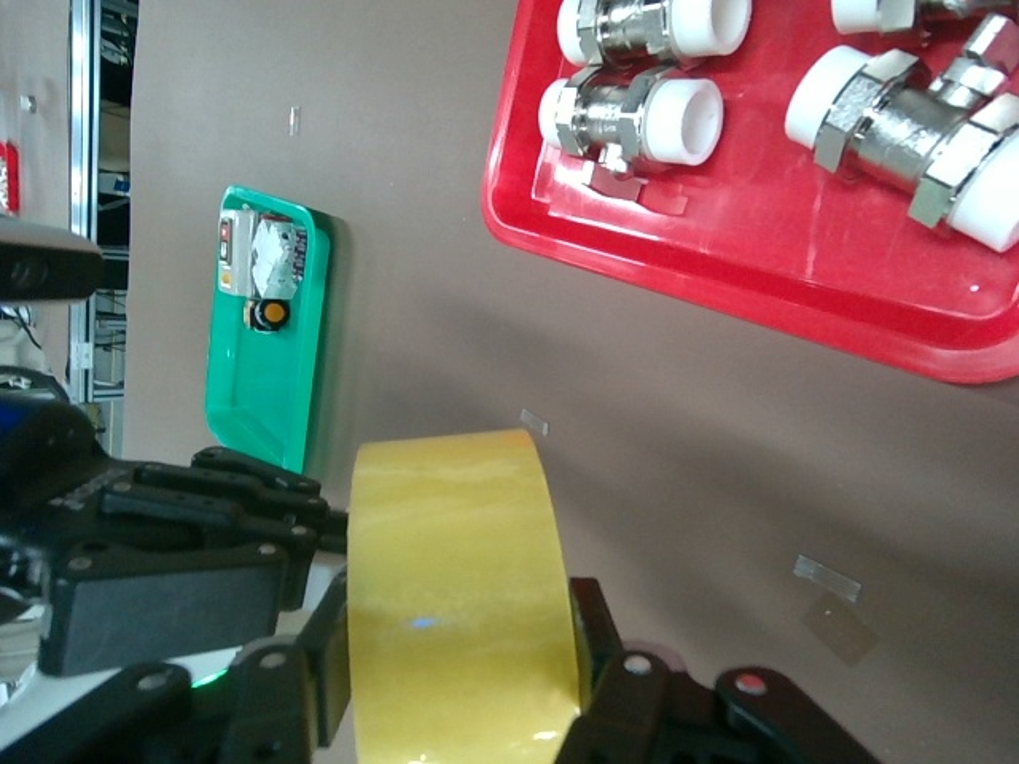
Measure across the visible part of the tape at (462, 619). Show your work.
Real size ~ 4.7 cm
Opposite edges: (349, 605), (567, 594)
Size in pixels = sqrt((567 - 349)**2 + (605 - 594)**2) = 218 px
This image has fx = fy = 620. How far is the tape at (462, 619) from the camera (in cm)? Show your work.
Distance from the camera = focal length * real size / size in pixels = 620 * 4.7 / 218 = 13.4 cm
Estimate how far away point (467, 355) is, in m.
0.489
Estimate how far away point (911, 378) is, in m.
0.272
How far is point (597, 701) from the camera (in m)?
0.103
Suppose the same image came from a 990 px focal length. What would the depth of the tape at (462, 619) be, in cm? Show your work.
Distance from the camera = focal length * real size / size in pixels = 990 * 4.7 / 218 = 21.3 cm
